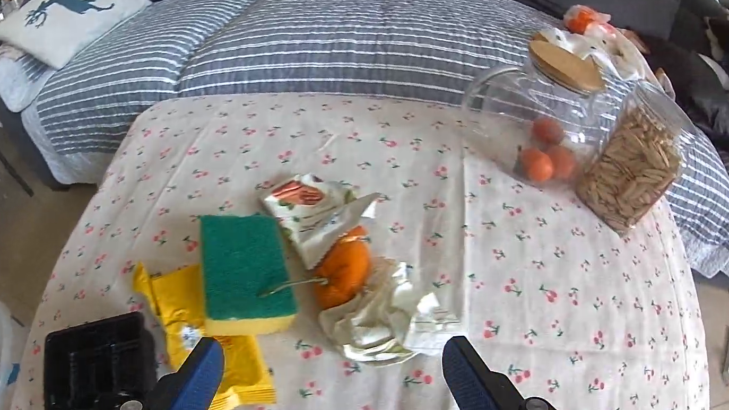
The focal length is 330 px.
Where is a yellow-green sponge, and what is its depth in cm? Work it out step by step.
Location: (242, 248)
Edges: (202, 276), (287, 272)
Size in pixels = sqrt((287 - 202)**2 + (276 - 272)**2) = 85 px
Real size ~ 5.7 cm
Depth = focal length * real size / size in pixels = 330 * 5.7 / 85 = 22.1 cm
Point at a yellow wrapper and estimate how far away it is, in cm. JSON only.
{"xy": [174, 296], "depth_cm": 23.0}
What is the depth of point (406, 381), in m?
0.207
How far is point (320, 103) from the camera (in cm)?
36.0
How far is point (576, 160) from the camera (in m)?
0.259
